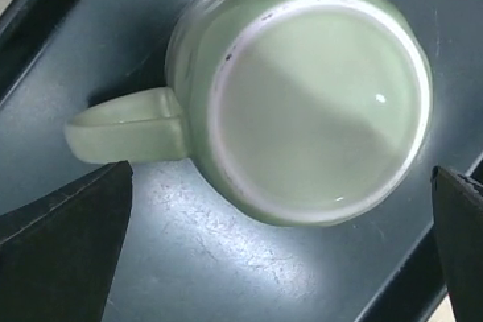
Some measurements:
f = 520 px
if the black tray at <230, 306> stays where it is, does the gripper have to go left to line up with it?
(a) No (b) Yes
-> (b) Yes
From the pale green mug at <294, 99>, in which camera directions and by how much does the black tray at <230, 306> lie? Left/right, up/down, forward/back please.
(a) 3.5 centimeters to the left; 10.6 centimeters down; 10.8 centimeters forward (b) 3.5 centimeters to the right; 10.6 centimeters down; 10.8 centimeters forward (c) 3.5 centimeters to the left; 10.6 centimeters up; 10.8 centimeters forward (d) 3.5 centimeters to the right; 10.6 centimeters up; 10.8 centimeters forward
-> (a) 3.5 centimeters to the left; 10.6 centimeters down; 10.8 centimeters forward
